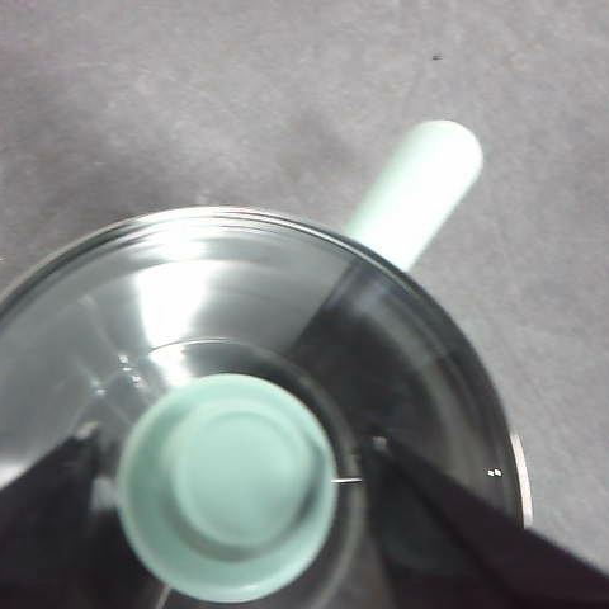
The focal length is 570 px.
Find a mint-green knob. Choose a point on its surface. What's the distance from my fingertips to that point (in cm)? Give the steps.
Where the fingertips would meet: pixel (233, 443), depth: about 12.3 cm
Mint-green knob: pixel (226, 504), depth: about 11.3 cm
Ahead = object depth - fingertip depth = 11.3 - 12.3 = -1.0 cm
Right of the fingertips: about -0.2 cm
Down from the fingertips: about 0.9 cm
Total distance = sqrt(ahead^2 + right^2 + down^2) = sqrt((-1.0)^2 + (-0.2)^2 + 0.9^2) = 1.4 cm
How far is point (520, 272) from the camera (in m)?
0.340
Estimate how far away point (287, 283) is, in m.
0.182
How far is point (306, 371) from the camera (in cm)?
18.9
